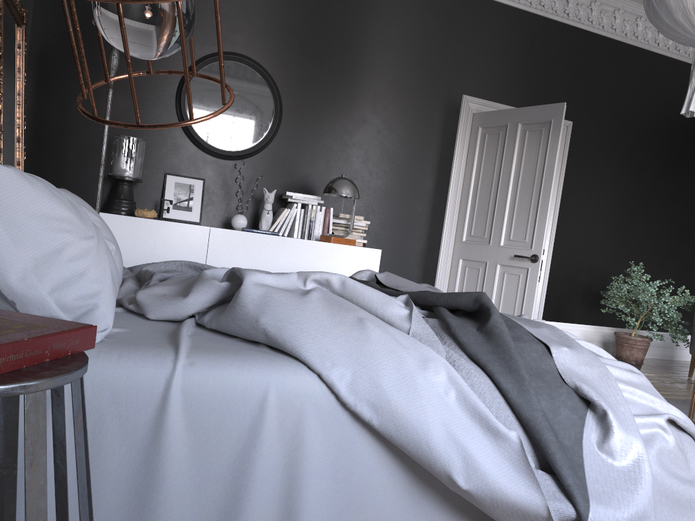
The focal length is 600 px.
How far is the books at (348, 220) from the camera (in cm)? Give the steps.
Endpoints: (332, 222), (369, 221)
Real span ≈ 33.9 cm
Span in the image = √((369 - 332)² + (222 - 221)²) = 37 px
Depth = focal length · real span / span in the image = 600 · 33.9 / 37 = 549.7 cm
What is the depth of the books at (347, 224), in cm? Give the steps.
Endpoints: (333, 221), (368, 225)
Real span ≈ 33.0 cm
Span in the image = √((368 - 333)² + (225 - 221)²) = 35 px
Depth = focal length · real span / span in the image = 600 · 33.0 / 35 = 565.7 cm
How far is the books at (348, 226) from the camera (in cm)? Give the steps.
Endpoints: (332, 228), (368, 225)
Real span ≈ 33.7 cm
Span in the image = √((368 - 332)² + (228 - 225)²) = 36 px
Depth = focal length · real span / span in the image = 600 · 33.7 / 36 = 561.7 cm
